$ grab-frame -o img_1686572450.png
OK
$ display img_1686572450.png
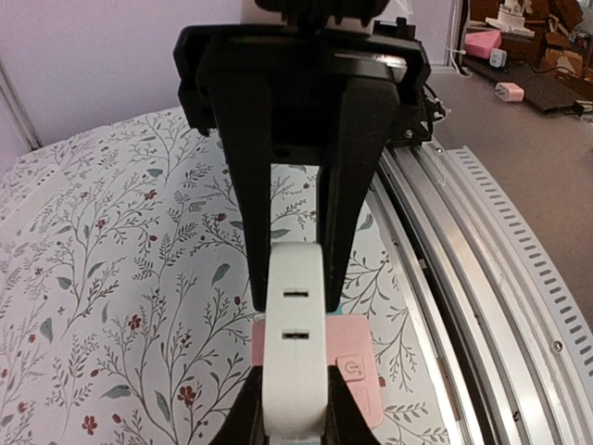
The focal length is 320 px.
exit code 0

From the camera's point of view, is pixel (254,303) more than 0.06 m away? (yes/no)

Yes

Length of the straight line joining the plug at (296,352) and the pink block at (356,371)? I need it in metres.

That's roughly 0.070 m.

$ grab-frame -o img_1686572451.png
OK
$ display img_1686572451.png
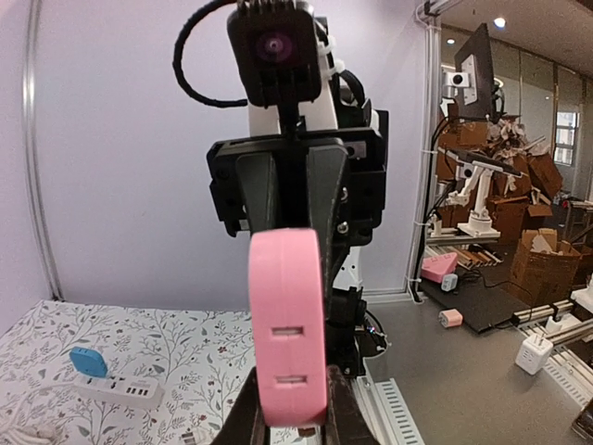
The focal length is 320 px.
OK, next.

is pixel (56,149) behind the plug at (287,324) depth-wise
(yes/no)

Yes

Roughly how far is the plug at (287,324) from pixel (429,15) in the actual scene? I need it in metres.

Roughly 0.791 m in a straight line.

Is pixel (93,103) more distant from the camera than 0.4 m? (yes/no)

Yes

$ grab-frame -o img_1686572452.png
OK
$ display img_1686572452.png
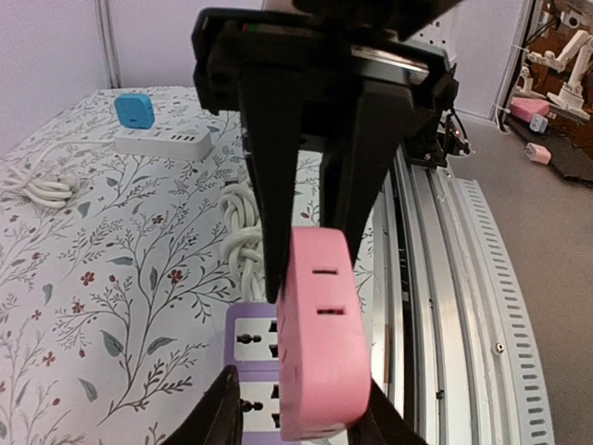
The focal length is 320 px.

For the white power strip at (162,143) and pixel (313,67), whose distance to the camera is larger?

The white power strip at (162,143) is farther.

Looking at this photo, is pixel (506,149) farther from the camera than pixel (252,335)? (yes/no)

Yes

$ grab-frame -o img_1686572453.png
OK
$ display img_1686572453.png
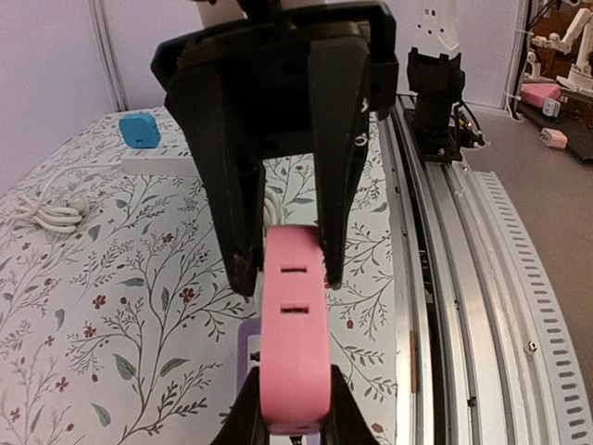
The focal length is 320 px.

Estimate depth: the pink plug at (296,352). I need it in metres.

I'd say 0.069 m.

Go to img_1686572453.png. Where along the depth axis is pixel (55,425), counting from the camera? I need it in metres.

It's roughly 0.165 m from the lens.

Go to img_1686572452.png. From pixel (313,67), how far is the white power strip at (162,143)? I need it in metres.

They're about 0.383 m apart.

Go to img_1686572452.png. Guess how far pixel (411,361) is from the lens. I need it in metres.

About 0.243 m.

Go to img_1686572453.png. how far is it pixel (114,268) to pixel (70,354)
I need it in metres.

Estimated: 0.108 m.

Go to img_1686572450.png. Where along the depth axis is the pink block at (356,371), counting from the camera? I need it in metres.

Roughly 0.130 m from the viewpoint.

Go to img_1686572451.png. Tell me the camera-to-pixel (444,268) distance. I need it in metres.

I'd say 0.813 m.

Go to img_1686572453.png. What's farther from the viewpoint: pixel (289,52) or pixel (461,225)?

pixel (461,225)

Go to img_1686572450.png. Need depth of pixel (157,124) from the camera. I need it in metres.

Roughly 0.517 m from the viewpoint.

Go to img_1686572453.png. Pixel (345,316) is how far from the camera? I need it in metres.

It's about 0.249 m away.

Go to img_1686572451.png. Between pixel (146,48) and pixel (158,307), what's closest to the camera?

Pixel (146,48) sits closer.

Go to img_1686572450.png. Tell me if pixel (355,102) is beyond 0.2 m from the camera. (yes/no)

No

